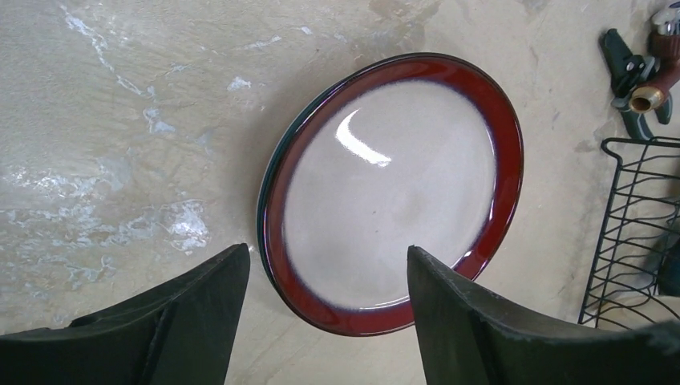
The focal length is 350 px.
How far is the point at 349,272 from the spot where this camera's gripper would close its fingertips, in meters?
0.104

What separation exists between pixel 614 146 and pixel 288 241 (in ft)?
1.246

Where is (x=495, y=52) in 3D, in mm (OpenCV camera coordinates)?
(119, -111, 270)

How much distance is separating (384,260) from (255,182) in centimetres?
11.0

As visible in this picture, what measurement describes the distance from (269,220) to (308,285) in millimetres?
62

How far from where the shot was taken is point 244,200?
0.224 metres

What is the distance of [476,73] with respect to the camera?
0.214 metres

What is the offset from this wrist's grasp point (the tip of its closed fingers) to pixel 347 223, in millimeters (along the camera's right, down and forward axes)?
(9, -5, 85)

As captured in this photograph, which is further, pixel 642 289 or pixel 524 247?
pixel 642 289

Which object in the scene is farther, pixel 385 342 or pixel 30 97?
pixel 385 342

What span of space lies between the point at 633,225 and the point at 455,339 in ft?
1.689

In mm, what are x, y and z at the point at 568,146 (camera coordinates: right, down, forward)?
(226, -48, 346)

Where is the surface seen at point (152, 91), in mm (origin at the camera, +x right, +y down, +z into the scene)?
(-102, -54, 183)

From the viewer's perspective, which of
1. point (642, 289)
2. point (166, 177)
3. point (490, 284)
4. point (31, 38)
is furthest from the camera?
point (642, 289)

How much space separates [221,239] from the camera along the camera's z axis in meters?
0.226

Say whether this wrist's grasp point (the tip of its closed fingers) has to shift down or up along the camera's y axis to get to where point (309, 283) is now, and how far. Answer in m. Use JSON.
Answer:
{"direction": "down", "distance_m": 0.036}

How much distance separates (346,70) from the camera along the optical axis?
224 mm

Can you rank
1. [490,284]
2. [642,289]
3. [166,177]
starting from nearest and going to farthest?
1. [166,177]
2. [490,284]
3. [642,289]

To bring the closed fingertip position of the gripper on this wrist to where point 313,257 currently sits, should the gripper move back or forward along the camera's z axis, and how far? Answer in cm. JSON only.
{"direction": "forward", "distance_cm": 8.1}

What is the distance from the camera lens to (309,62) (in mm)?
212

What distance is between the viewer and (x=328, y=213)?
0.225m

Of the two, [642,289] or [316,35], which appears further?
[642,289]

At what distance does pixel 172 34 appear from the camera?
178 mm

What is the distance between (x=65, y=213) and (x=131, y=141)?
2.07 inches

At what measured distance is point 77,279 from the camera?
0.648 feet

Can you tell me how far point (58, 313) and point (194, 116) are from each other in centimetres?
14.0

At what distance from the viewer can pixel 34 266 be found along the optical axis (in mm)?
186
